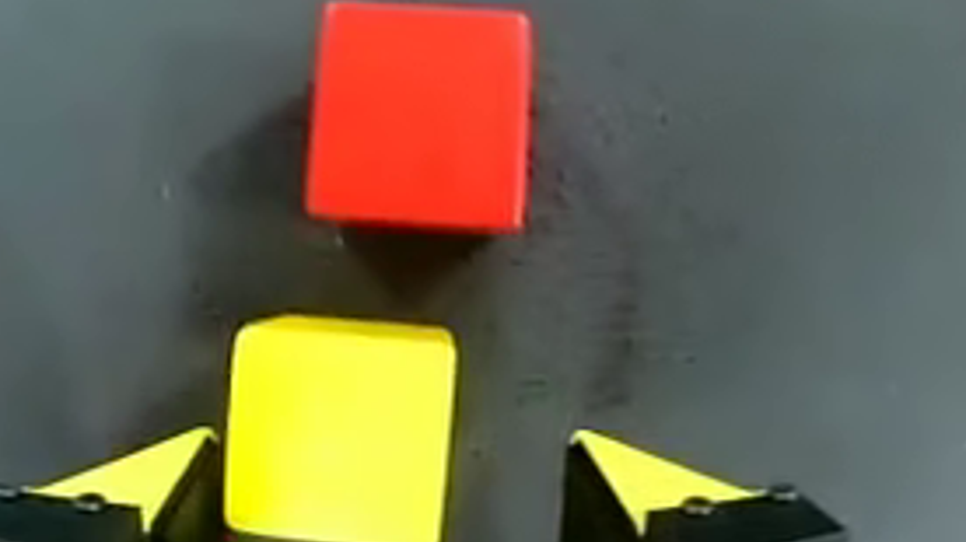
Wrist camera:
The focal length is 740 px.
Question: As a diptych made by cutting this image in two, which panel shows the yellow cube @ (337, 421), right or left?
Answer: left

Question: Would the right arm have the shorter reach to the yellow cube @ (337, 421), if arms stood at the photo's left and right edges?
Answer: no

